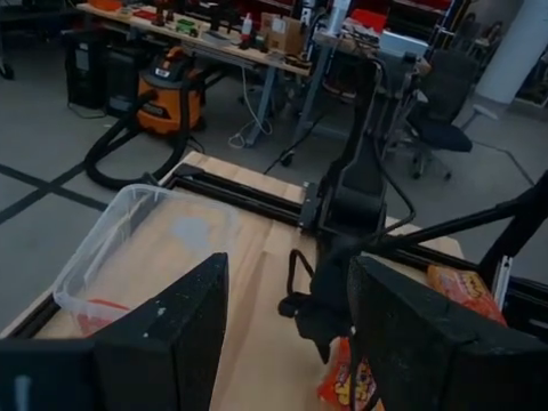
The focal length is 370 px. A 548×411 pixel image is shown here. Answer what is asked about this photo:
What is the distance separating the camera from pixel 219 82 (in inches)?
164.80

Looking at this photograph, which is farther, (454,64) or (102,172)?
(454,64)

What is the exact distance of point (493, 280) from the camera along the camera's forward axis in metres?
0.794

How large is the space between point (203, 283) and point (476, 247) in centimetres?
281.6

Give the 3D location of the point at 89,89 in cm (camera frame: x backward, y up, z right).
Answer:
(-285.6, 91.5, -145.8)

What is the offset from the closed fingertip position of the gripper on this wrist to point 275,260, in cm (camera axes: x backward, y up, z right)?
(-64.3, -9.2, -0.4)

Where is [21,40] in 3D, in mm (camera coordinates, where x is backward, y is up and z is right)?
(-3688, 1702, -2610)

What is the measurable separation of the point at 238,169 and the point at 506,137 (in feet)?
17.557

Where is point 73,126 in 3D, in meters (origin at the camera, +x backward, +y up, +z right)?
(-2.633, 0.579, -1.464)

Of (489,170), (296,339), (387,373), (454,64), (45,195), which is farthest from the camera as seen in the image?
(489,170)

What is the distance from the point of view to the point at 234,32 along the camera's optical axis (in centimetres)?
317.9

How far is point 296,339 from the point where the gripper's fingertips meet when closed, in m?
0.539

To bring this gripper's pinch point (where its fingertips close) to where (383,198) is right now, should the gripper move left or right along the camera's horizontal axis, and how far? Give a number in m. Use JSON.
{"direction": "right", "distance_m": 0.135}

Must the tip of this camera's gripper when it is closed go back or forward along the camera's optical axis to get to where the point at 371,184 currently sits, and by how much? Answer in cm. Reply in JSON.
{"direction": "forward", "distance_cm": 37.8}

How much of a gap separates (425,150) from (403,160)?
0.221 meters

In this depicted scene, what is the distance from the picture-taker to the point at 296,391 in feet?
1.754

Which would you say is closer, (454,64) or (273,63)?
(273,63)

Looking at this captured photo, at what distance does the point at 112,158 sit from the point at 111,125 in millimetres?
499

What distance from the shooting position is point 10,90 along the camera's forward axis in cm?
283.5

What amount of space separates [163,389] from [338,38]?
2.667 metres

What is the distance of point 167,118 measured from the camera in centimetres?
270.6

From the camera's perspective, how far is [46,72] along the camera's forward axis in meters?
3.263

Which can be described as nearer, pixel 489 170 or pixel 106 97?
pixel 106 97

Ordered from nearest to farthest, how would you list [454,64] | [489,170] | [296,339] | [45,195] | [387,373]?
1. [387,373]
2. [296,339]
3. [45,195]
4. [454,64]
5. [489,170]

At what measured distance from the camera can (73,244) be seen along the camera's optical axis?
173.8 cm

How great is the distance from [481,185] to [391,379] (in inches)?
161.31

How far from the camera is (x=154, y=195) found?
699 mm
